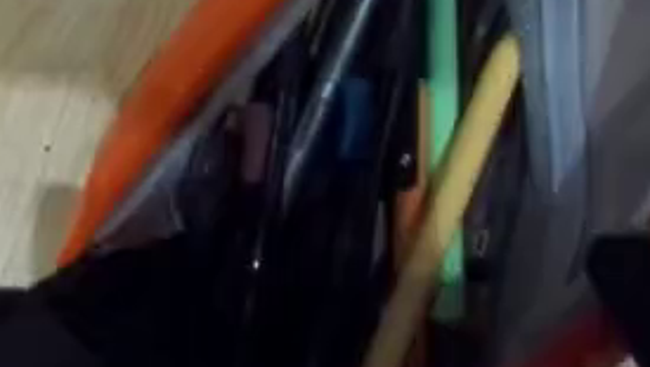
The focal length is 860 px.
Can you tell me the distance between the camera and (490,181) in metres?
0.257

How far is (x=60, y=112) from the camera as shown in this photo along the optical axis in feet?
0.877

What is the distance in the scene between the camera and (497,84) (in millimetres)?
254

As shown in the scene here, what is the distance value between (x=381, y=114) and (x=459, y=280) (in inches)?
2.05

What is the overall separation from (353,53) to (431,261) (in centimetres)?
6.2

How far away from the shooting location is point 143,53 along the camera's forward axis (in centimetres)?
27.2

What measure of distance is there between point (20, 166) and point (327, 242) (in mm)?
102

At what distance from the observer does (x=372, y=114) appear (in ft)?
0.810

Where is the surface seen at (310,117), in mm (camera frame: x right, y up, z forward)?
(-4, 19, 243)

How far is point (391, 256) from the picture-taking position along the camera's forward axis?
25.2cm

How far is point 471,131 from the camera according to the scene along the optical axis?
0.253m

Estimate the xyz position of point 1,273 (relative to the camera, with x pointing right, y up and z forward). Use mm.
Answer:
(-104, -29, 264)

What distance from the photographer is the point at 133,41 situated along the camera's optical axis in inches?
10.69

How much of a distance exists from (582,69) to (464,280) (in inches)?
2.60

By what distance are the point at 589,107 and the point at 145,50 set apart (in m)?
0.133

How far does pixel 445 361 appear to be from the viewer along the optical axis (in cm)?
25.0

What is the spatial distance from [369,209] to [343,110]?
29 millimetres

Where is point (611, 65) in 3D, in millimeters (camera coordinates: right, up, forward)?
(72, 30, 235)
